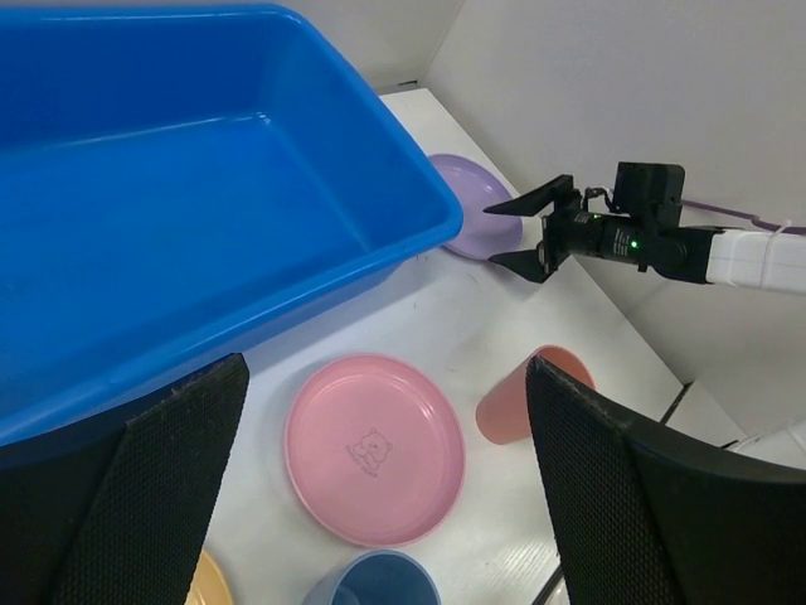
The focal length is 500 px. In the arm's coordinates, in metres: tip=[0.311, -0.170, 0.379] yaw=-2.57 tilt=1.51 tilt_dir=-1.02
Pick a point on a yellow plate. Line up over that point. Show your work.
Yellow plate: pixel (208, 586)
Going straight down, the gripper lands at: (225, 552)
Error right in the picture ≈ -0.009 m
Error up in the picture ≈ -0.027 m
Picture right, in the arm's axes = (cos(yaw), sin(yaw)) = (cos(-2.57), sin(-2.57)) = (-0.841, -0.541)
Picture up, in the arm's axes = (-sin(yaw), cos(yaw)) = (0.541, -0.841)
Move = error right × picture right + error up × picture up = -0.009 × (-0.841, -0.541) + (-0.027) × (0.541, -0.841) = (-0.007, 0.028) m
Target = tip + move = (0.311, -0.170) + (-0.007, 0.028) = (0.304, -0.142) m
Length of the move = √((-0.007)² + 0.028²) = 0.029 m
Lined up before the move (within 0.02 m)? 0.029 ≥ 0.02, so no
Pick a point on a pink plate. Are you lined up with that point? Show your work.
Pink plate: pixel (373, 434)
Going straight down, the gripper lands at: (225, 552)
Error right in the picture ≈ 0.126 m
Error up in the picture ≈ 0.126 m
Picture right, in the arm's axes = (cos(yaw), sin(yaw)) = (cos(-2.57), sin(-2.57)) = (-0.841, -0.541)
Picture up, in the arm's axes = (-sin(yaw), cos(yaw)) = (0.541, -0.841)
Move = error right × picture right + error up × picture up = 0.126 × (-0.841, -0.541) + 0.126 × (0.541, -0.841) = (-0.038, -0.174) m
Target = tip + move = (0.311, -0.170) + (-0.038, -0.174) = (0.273, -0.344) m
Length of the move = √((-0.038)² + (-0.174)²) = 0.178 m
Lined up (within 0.02 m)? 0.178 ≥ 0.02, so no
